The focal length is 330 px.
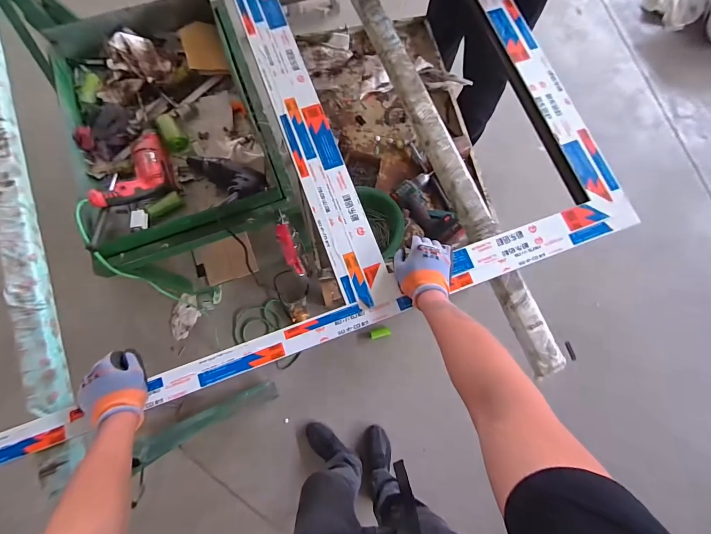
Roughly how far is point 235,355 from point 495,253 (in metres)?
0.53

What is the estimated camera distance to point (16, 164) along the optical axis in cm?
73.8

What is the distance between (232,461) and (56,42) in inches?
55.02

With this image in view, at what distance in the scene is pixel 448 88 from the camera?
3.435 ft

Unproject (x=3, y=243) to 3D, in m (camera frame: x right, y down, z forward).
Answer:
(-0.734, -0.048, 0.681)

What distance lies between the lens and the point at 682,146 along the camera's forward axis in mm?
1803

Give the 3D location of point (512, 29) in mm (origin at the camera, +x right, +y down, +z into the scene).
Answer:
(378, -571, 786)

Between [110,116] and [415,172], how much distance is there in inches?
33.89

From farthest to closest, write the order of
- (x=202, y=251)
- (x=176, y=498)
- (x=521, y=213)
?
(x=521, y=213) → (x=202, y=251) → (x=176, y=498)

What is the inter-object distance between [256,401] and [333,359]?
364 millimetres

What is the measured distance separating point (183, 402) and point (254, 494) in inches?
21.40

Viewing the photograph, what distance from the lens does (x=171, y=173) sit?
87.5 cm

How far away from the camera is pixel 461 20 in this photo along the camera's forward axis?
1336mm

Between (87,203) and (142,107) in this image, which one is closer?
(87,203)

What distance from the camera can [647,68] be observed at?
73.86 inches

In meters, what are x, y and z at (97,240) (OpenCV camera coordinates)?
(-0.591, -0.061, 0.750)

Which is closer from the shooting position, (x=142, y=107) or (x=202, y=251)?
(x=142, y=107)

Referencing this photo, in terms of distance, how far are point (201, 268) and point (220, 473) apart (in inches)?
30.03

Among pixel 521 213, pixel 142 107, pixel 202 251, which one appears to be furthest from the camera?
pixel 521 213

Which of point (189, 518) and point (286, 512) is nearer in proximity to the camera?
point (189, 518)

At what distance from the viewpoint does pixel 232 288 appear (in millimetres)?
1458

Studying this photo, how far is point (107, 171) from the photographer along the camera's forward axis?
2.922 ft

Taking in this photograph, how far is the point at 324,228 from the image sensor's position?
2.129ft
